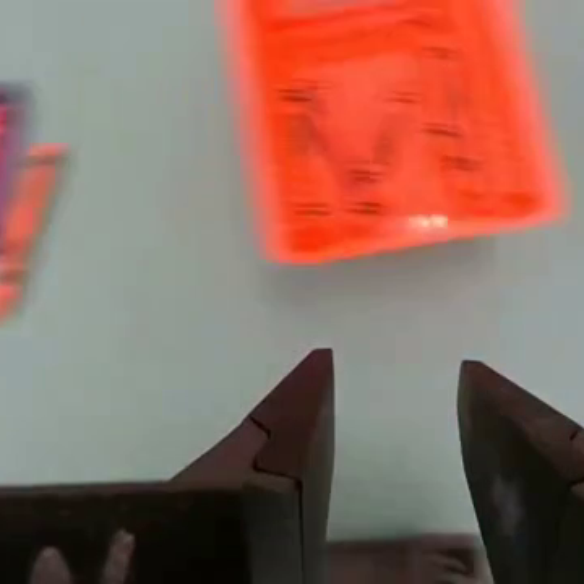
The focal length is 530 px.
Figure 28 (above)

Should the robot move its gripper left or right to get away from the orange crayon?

right

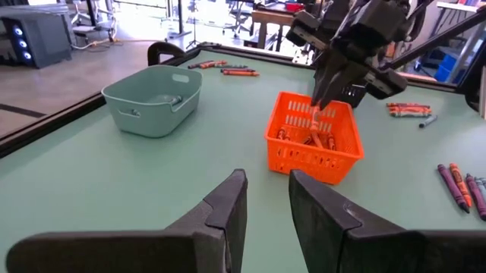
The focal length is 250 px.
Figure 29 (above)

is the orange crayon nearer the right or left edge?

right

